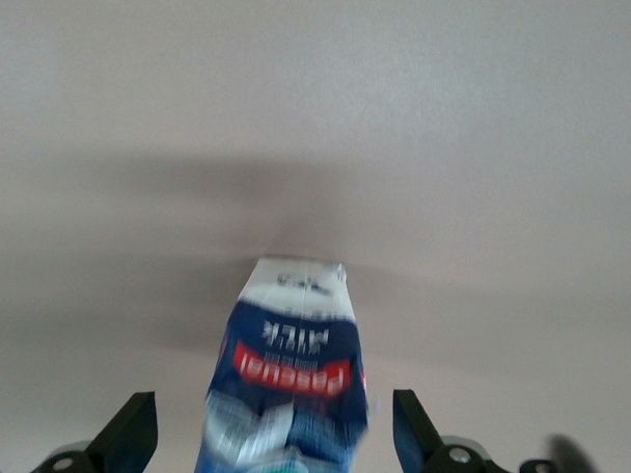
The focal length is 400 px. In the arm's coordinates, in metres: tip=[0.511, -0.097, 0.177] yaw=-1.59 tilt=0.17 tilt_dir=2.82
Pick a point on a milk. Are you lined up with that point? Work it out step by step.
Milk: at (290, 393)
Going straight down, the gripper lands at: (274, 396)
Offset right in the image ≈ 0.007 m
Offset up in the image ≈ 0.003 m
Image right, in the arm's axes = (cos(yaw), sin(yaw)) = (cos(-1.59), sin(-1.59)) = (-0.019, -1.000)
Image up, in the arm's axes = (-sin(yaw), cos(yaw)) = (1.000, -0.019)
Move = offset right × image right + offset up × image up = 0.007 × (-0.019, -1.000) + 0.003 × (1.000, -0.019) = (0.003, -0.007) m
New position = tip + move = (0.511, -0.097) + (0.003, -0.007) = (0.514, -0.104) m
Distance to move = √(0.003² + (-0.007)²) = 0.008 m
Lined up (within 0.02 m)? 0.008 < 0.02, so yes
